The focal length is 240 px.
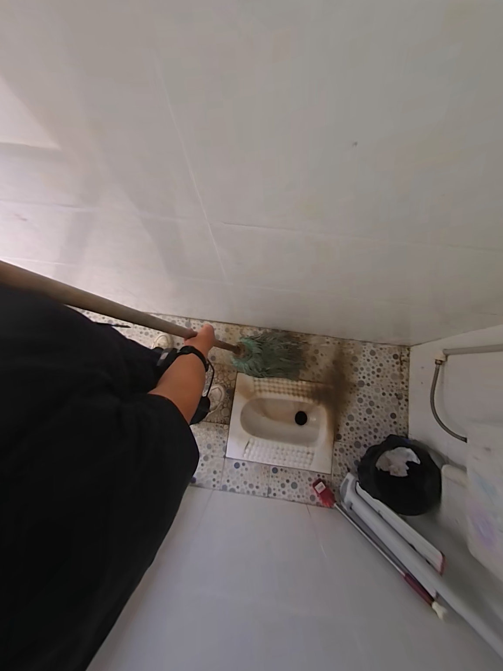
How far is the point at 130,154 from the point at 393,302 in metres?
0.74

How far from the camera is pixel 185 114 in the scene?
0.29 metres

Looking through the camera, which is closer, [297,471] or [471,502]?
[471,502]

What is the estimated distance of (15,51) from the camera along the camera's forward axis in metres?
0.25

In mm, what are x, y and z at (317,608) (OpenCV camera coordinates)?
(164, 683, 603)

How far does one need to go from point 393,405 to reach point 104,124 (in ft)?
4.45

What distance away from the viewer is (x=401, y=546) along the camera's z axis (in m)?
0.76

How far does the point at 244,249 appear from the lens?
54.5cm

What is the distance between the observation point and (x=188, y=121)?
0.30m

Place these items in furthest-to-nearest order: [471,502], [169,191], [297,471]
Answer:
[297,471] > [471,502] > [169,191]

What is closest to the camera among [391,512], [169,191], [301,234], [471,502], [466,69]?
[466,69]

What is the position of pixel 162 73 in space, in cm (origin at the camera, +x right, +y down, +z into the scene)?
(-9.3, -27.4, 25.2)

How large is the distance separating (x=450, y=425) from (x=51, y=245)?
1361mm

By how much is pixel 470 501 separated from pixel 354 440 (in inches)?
18.99

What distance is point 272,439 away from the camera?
1.19 metres

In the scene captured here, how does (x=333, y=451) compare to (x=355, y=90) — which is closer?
(x=355, y=90)

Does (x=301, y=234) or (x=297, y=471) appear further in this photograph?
(x=297, y=471)

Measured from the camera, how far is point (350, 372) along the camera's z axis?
3.999 ft

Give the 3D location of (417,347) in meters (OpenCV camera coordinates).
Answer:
(0.806, 0.060, 1.170)

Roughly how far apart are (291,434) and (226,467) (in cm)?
36.3

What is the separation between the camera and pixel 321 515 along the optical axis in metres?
1.00

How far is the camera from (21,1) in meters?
0.21

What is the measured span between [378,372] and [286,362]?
1.517 feet
